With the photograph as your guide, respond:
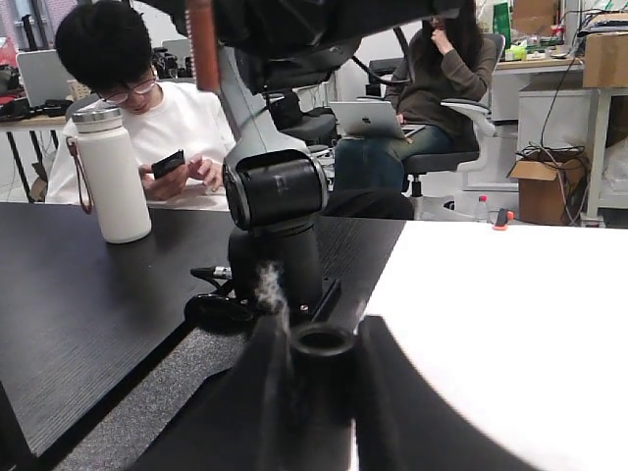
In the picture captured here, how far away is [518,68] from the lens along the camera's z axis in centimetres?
279.8

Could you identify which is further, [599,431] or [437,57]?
[437,57]

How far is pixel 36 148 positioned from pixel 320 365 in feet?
12.620

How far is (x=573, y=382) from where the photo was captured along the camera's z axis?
1.319 feet

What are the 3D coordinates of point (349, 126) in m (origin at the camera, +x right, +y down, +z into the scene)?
(0.139, -0.391, 2.137)

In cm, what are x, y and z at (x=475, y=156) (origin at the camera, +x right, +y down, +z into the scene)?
(78.0, -29.1, 242.6)

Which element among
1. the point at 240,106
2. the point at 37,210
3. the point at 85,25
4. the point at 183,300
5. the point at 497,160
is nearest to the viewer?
the point at 240,106

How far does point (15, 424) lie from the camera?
1.021 feet

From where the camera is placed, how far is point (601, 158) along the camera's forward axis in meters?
2.353

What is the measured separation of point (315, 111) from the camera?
13.503 feet

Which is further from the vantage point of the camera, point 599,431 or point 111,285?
point 111,285

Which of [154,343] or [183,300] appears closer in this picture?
[154,343]

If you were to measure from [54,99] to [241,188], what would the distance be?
281.6 cm

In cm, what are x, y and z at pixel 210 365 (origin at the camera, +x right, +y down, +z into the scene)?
(-9.9, 13.8, 45.2)

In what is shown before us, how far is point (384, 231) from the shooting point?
0.739 metres

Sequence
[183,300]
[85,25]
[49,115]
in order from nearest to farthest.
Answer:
[183,300]
[85,25]
[49,115]

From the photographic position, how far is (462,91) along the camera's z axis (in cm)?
229.8

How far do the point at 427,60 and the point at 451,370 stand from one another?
7.214 feet

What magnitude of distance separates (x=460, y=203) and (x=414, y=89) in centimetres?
78.5

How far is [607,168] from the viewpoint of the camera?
2.441 metres

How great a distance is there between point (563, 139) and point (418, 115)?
3.449 feet

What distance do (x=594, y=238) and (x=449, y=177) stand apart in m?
2.709

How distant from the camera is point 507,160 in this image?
3269mm
